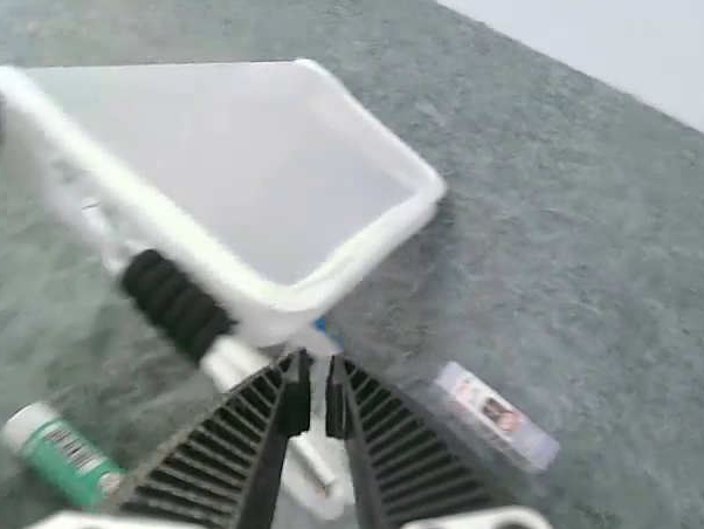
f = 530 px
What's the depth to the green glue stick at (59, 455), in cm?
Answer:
About 22.0 cm from the camera.
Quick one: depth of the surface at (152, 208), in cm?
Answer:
18.8 cm.
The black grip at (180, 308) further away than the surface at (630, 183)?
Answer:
No.
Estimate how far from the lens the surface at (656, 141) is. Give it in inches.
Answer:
About 17.3 in from the camera.
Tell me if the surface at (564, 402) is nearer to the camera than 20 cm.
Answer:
No.
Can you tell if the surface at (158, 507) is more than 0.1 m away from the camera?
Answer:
No.
